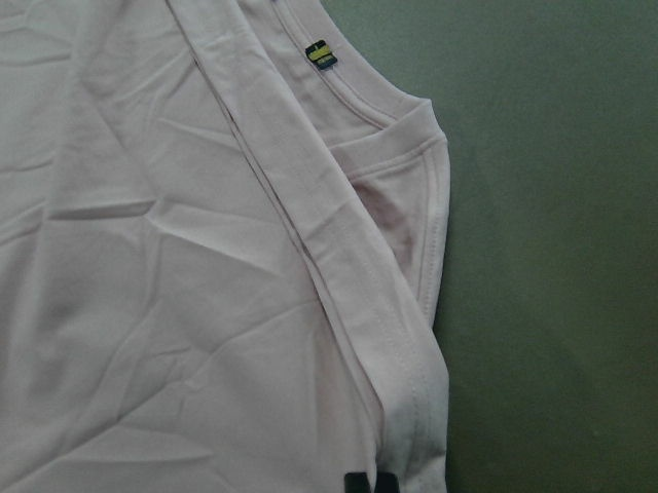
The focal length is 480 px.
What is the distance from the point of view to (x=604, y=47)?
239mm

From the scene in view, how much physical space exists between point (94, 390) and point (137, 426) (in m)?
0.028

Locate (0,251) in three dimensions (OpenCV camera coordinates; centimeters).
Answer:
(-17.2, 0.3, 24.8)

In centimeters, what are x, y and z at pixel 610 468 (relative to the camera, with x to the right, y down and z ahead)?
(11.4, 9.1, 19.2)

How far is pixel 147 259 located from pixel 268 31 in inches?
5.56

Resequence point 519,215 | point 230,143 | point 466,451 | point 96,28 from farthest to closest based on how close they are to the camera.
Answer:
point 96,28
point 230,143
point 519,215
point 466,451

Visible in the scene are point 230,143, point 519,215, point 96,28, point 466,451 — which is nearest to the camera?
point 466,451

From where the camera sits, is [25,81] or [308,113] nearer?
[308,113]

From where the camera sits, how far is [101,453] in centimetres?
21.6

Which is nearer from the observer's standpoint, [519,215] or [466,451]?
[466,451]

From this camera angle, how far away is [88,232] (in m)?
0.244

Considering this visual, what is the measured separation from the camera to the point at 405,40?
25.3 cm

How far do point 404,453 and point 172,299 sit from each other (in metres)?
0.128

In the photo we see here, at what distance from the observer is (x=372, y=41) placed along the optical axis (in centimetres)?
25.6

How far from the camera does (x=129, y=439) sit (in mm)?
216

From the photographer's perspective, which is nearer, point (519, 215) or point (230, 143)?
point (519, 215)

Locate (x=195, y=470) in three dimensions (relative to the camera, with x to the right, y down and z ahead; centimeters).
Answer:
(-5.9, 10.0, 21.0)

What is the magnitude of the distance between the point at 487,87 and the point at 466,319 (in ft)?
0.388

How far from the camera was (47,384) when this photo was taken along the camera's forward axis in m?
0.227

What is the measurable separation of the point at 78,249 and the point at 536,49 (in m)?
0.255

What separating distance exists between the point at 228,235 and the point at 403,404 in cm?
11.6

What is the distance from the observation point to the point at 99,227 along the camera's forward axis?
0.802 feet

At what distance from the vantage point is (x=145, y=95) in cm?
26.1
